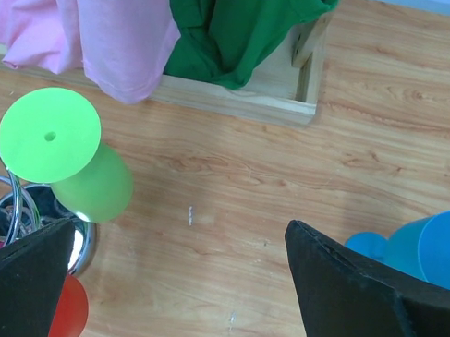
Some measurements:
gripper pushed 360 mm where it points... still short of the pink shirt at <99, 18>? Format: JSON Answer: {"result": false}
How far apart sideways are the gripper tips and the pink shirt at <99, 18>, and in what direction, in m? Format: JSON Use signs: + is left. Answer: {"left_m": 0.06}
